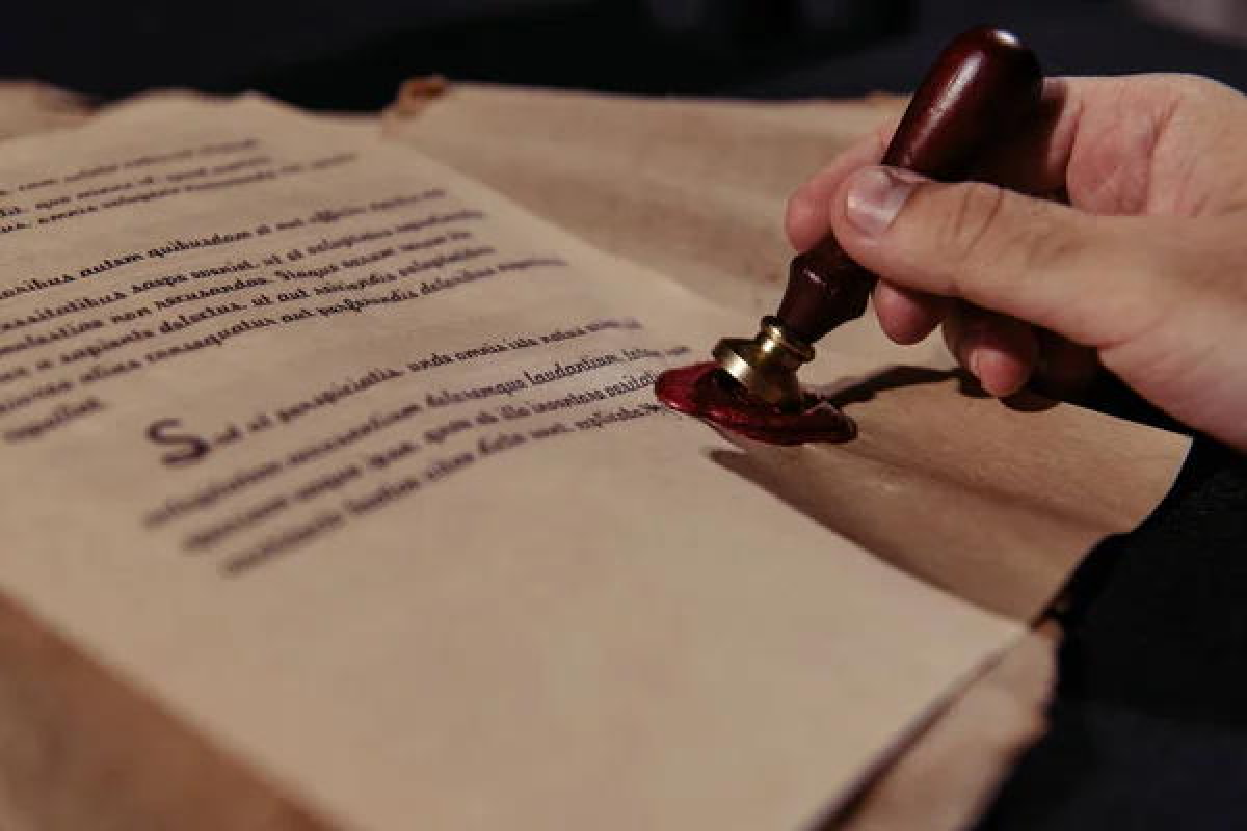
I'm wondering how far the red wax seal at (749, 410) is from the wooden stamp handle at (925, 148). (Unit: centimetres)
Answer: 6.1cm.
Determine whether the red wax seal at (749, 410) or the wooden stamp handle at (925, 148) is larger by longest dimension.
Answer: The wooden stamp handle.
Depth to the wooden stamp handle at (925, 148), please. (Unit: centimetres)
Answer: 36.3cm.
